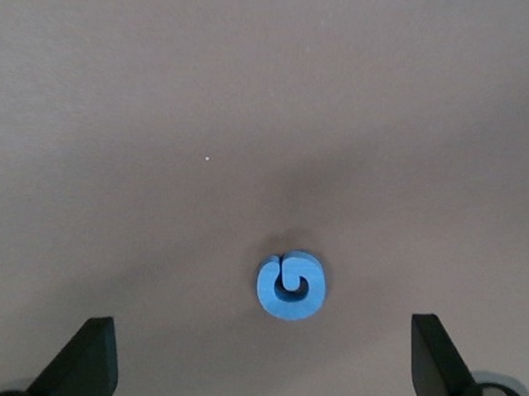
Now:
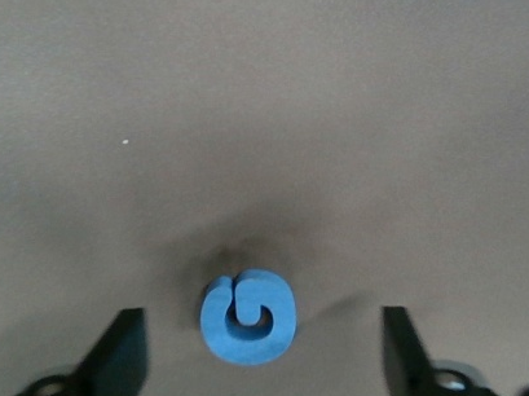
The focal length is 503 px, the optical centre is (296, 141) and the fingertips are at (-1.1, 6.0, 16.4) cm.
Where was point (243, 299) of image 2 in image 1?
[288, 271]
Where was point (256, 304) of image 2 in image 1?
[297, 276]
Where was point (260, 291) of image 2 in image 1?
[300, 266]
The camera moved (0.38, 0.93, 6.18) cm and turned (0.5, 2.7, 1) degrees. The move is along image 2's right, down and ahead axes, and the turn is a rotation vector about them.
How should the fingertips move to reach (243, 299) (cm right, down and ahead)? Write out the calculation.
Match in image 1: (288, 271)
Lens distortion: small
Corrected for the turn = (288, 271) rotated by (-0.5, -2.7, -1) degrees = (267, 276)
Parallax in x = 267 - 243 = 24 px
Pixels from centre = 267 - 296 = -29 px
Depth = (focal length · move right - pixels from centre · move ahead) / parallax = (503 · 0.38 - (-29) · 6.18) / 24 = (191.14 - (-179.22)) / 24 = 370.36 / 24 = 15.4 cm
Right of the camera = (x - centre x) · depth / focal length = (243 - 296) · 15.4 / 503 = -1.6 cm
Down from the camera = (y - centre y) · depth / focal length = (299 - 141) · 15.4 / 503 = 4.8 cm
From the fingertips = (right, down, depth) - fingertips = (-1.6, 4.8, 15.4) - (-1.1, 6.0, 16.4) = (-0.5, -1.2, -1.0) cm
Between the fingers? maybe
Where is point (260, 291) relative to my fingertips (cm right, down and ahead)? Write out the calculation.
Match in image 1: (300, 266)
Lens distortion: small
Corrected for the turn = (300, 266) rotated by (-0.5, -2.7, -1) degrees = (278, 271)
Parallax in y = 271 - 291 = -20 px
Pixels from centre = 271 - 141 = 130 px
Depth = (focal length · move down - pixels from centre · move ahead) / parallax = (503 · 0.93 - 130 · 6.18) / (-20) = (467.79 - 803.4) / (-20) = -335.61 / (-20) = 16.8 cm
Right of the camera = (x - centre x) · depth / focal length = (260 - 296) · 16.8 / 503 = -1.2 cm
Down from the camera = (y - centre y) · depth / focal length = (291 - 141) · 16.8 / 503 = 5.0 cm
From the fingertips = (right, down, depth) - fingertips = (-1.2, 5.0, 16.8) - (-1.1, 6.0, 16.4) = (-0.1, -1.0, 0.4) cm
Between the fingers? maybe
